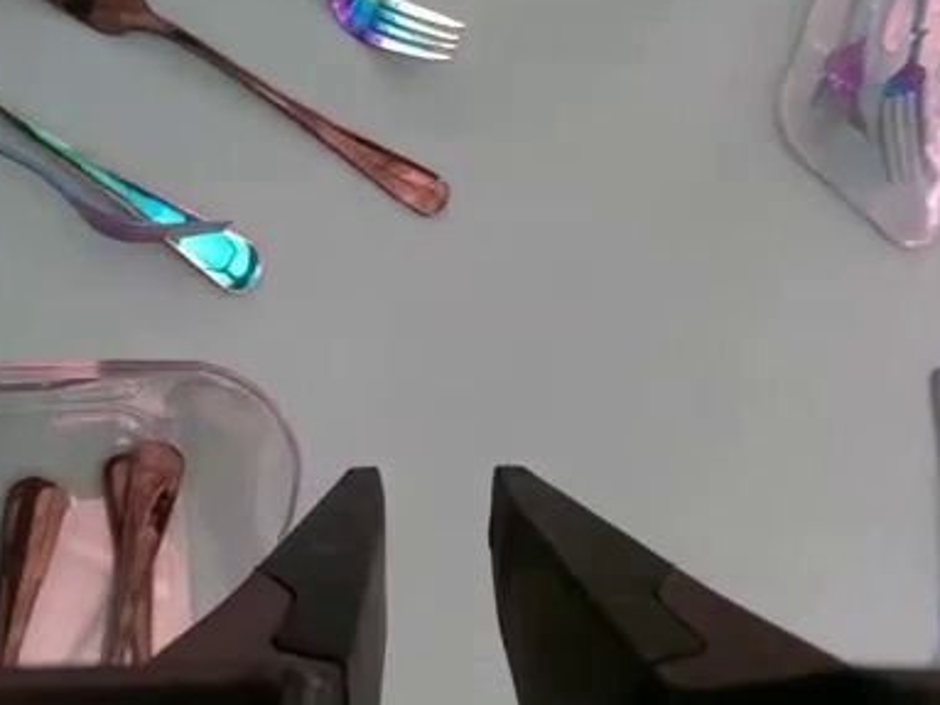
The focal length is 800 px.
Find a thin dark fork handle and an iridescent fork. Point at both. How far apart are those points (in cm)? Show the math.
Thin dark fork handle: at (401, 178), depth: about 33.7 cm
Iridescent fork: at (386, 20), depth: about 33.1 cm
Difference across the image: about 6.4 cm
Depth difference = 33.7 - 33.1 = 0.6 cm
Distance = sqrt(difference across the image^2 + depth difference^2) = sqrt(6.4^2 + 0.6^2) = 6.4 cm
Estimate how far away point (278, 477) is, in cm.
31.5
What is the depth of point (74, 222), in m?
0.286
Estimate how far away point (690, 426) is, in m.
0.402
